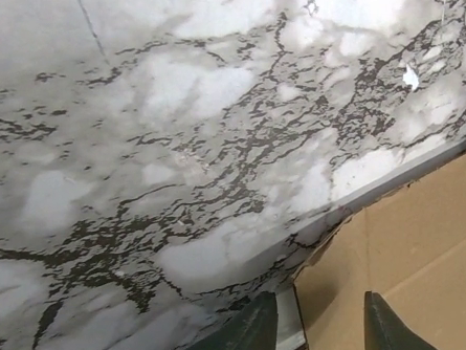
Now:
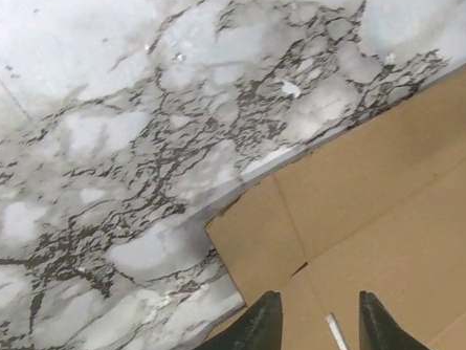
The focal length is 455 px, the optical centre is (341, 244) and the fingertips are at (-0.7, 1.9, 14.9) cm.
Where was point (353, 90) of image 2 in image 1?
[464, 94]
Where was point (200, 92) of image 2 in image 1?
[320, 60]
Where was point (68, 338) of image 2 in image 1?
out of view
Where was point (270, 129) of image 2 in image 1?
[377, 123]
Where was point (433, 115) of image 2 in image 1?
out of view
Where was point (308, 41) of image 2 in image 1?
[444, 24]
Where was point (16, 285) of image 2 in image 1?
[25, 289]
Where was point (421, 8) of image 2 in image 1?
out of view
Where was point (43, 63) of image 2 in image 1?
out of view
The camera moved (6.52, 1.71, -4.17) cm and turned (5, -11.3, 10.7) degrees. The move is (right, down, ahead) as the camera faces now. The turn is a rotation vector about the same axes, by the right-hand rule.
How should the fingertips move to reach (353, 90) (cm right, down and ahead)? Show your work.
Same point in image 1: (464, 94)
Lens distortion: small
Without the rotation = (464, 94) rotated by (-5, 11.3, -10.7) degrees = (533, 99)
Parallax in x = 533 - 353 = 180 px
Pixels from centre = 533 - 341 = 192 px
Depth = (focal length * move right - pixels from centre * move ahead) / parallax = (455 * 6.52 - 192 * (-4.17)) / 180 = (2966.6 - (-800.64)) / 180 = 3767.24 / 180 = 20.9 cm
Right of the camera = (x - centre x) * depth / focal length = (353 - 341) * 20.9 / 455 = 0.6 cm
Down from the camera = (y - centre y) * depth / focal length = (90 - 244) * 20.9 / 455 = -7.1 cm
Offset = (right, down, depth) - fingertips = (0.6, -7.1, 20.9) - (-0.7, 1.9, 14.9) = (1.3, -9.0, 6.0) cm
Would closing now pinch that exact spot? no
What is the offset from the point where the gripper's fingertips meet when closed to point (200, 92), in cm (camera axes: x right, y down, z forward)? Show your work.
Same point in image 1: (320, 60)
Lens distortion: small
Without the rotation = (320, 60) rotated by (-5, 11.3, -10.7) degrees = (380, 103)
Parallax in x = 380 - 200 = 180 px
Pixels from centre = 380 - 341 = 39 px
Depth = (focal length * move right - pixels from centre * move ahead) / parallax = (455 * 6.52 - 39 * (-4.17)) / 180 = (2966.6 - (-162.63)) / 180 = 3129.23 / 180 = 17.4 cm
Right of the camera = (x - centre x) * depth / focal length = (200 - 341) * 17.4 / 455 = -5.4 cm
Down from the camera = (y - centre y) * depth / focal length = (92 - 244) * 17.4 / 455 = -5.8 cm
Offset = (right, down, depth) - fingertips = (-5.4, -5.8, 17.4) - (-0.7, 1.9, 14.9) = (-4.7, -7.7, 2.5) cm
Would closing now pinch that exact spot? no
